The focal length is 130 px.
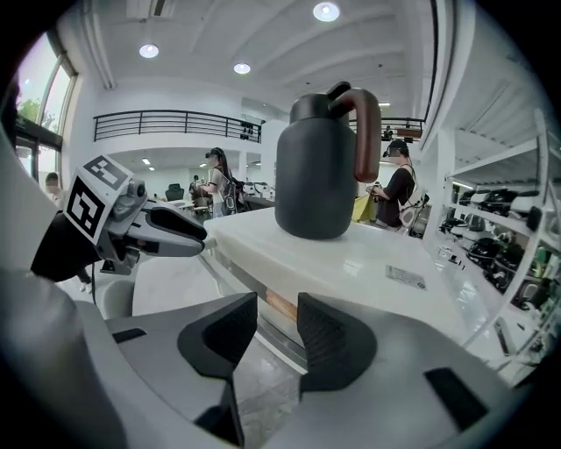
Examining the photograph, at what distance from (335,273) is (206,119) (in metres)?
5.53

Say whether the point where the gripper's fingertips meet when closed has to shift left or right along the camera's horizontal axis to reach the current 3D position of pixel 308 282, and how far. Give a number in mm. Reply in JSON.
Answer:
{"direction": "right", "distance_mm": 37}

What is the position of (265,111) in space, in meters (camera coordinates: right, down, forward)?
(-0.514, -4.790, 4.457)

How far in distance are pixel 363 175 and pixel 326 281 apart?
10.6cm

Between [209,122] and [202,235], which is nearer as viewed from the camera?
[202,235]

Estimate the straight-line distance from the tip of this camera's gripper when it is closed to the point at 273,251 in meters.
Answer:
0.06

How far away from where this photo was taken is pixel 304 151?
0.494ft

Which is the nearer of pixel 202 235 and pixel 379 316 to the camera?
pixel 379 316

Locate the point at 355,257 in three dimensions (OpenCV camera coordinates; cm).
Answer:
(9.8, 3.9, 14.9)

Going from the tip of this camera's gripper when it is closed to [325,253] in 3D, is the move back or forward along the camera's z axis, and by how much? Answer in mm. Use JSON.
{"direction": "forward", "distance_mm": 52}

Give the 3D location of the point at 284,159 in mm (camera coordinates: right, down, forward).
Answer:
(10, -98, 179)

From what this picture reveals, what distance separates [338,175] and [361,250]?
0.351 ft

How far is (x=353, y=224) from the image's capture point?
285mm

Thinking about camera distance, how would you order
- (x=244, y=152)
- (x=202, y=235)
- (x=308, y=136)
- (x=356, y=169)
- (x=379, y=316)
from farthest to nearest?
(x=244, y=152)
(x=202, y=235)
(x=308, y=136)
(x=356, y=169)
(x=379, y=316)

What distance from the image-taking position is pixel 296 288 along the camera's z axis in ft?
0.43

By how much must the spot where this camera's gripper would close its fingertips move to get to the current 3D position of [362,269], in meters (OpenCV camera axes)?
(0.100, -0.006, 0.019)

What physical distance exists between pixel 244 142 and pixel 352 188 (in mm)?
5659

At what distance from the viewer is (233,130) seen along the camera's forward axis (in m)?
4.20

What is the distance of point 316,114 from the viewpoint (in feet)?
0.46

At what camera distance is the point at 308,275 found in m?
0.12

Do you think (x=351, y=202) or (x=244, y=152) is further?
(x=244, y=152)

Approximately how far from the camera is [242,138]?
14.861 ft

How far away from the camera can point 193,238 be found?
164mm

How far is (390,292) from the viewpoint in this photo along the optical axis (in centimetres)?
9.1

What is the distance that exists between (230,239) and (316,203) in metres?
0.14

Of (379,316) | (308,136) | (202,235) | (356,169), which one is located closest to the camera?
(379,316)

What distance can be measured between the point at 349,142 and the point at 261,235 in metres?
0.18
